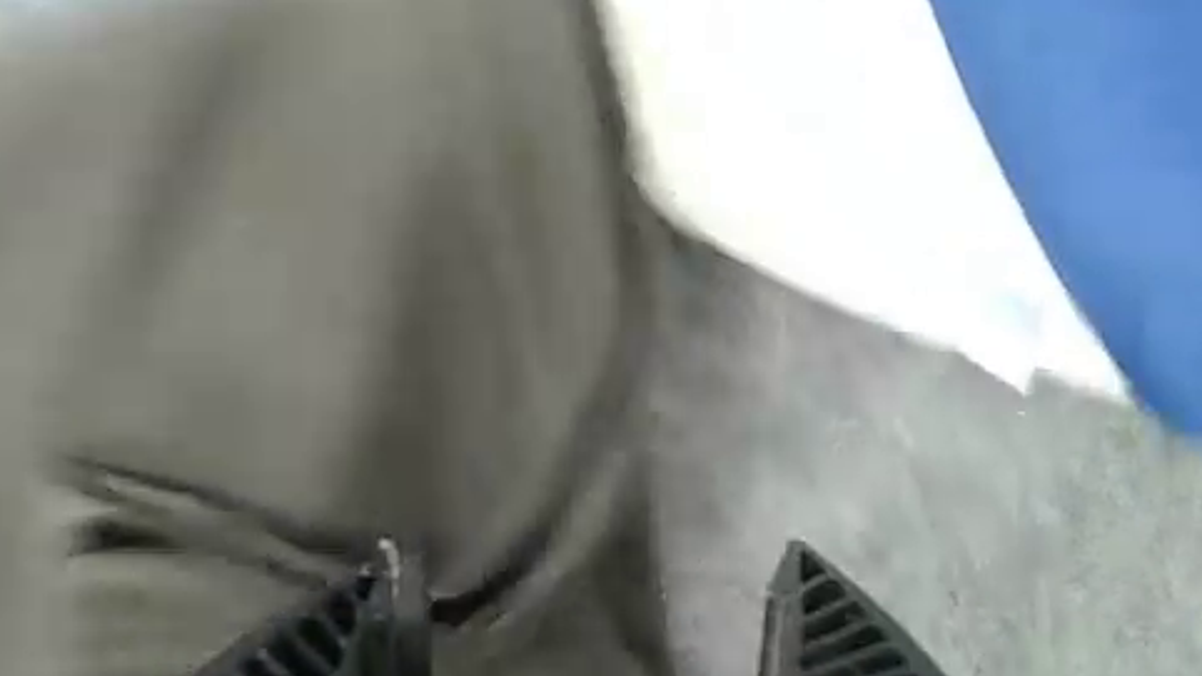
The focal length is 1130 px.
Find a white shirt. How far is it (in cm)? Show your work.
Pixel: (781, 91)
Edge pixels: (654, 198), (949, 57)
Span in pixels = √((949 - 654)² + (198 - 57)²) = 327 px
True span ≈ 4.8 cm
Distance = focal length · true span / span in pixels = 1130 · 4.8 / 327 = 16.6 cm
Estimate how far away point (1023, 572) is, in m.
0.20
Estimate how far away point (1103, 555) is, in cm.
20.0
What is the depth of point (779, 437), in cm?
19.2
